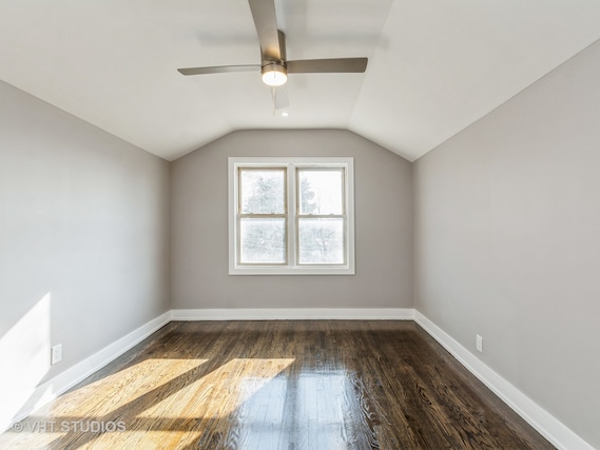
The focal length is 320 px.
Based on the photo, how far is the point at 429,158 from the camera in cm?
383

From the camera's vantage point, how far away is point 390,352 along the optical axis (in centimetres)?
326

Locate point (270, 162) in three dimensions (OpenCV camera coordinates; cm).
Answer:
(-40, -86, 450)

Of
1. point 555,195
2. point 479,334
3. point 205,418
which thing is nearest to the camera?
point 555,195

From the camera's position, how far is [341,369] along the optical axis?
114 inches

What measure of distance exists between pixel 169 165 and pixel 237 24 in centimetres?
276

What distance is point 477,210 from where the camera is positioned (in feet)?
9.13

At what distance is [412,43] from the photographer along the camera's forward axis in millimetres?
2248

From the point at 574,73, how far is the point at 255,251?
3783 millimetres

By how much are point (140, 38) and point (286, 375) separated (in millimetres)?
2789

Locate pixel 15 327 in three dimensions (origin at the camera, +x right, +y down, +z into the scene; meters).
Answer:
(-1.88, 0.68, 2.23)

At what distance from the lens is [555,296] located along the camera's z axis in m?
1.87

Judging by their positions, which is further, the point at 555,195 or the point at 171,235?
the point at 171,235

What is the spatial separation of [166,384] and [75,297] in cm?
105

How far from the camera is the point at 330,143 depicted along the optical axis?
4482mm

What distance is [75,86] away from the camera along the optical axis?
8.08 feet

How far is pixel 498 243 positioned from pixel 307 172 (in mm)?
2734

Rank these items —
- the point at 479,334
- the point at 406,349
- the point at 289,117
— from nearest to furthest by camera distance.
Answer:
the point at 479,334
the point at 406,349
the point at 289,117

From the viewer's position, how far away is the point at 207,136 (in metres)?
4.27

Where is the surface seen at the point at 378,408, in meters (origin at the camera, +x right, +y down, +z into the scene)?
(0.55, 1.29, 2.27)

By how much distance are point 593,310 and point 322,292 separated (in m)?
3.13

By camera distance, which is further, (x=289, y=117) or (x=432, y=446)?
(x=289, y=117)

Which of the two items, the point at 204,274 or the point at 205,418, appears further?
the point at 204,274
